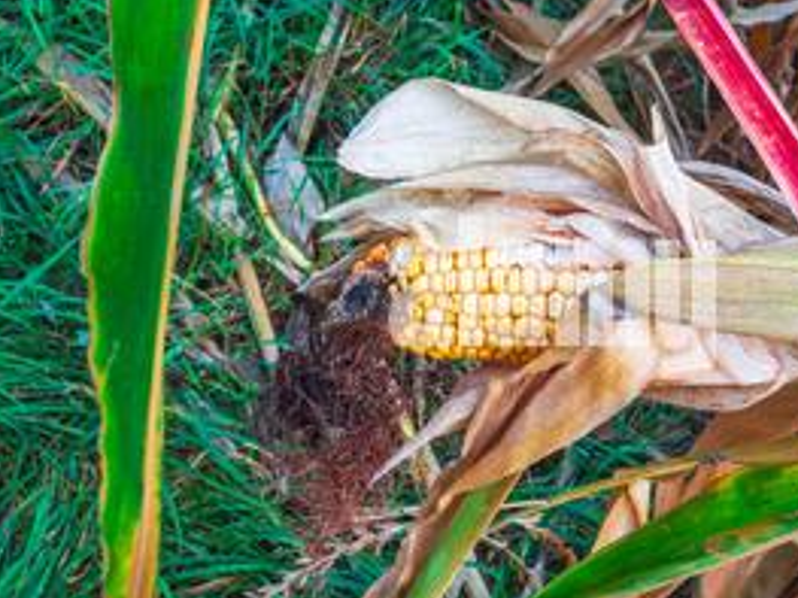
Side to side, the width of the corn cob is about 43 mm.
